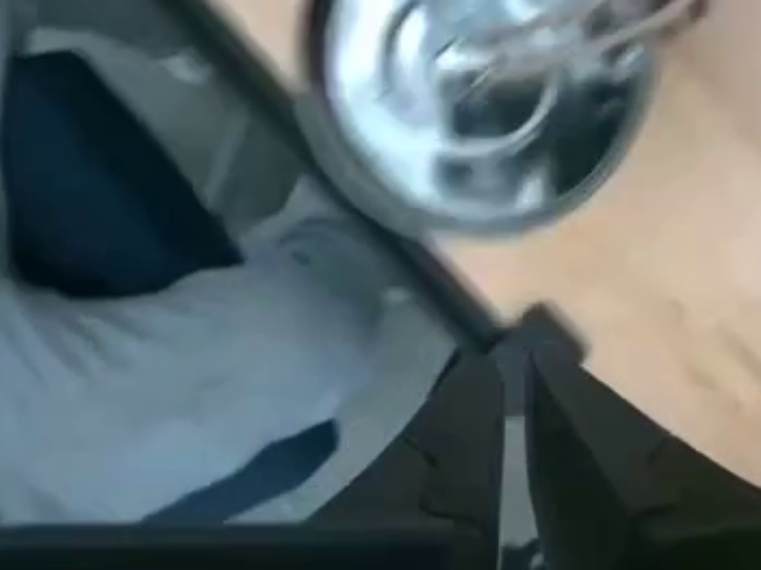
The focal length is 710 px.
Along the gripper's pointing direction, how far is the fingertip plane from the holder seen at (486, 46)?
51 millimetres
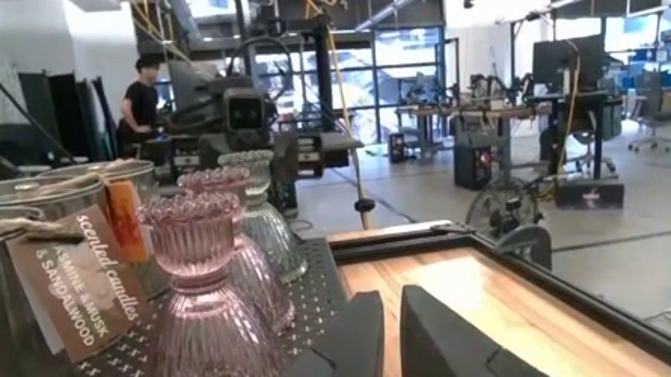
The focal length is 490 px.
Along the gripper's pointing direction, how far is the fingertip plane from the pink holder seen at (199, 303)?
77 millimetres
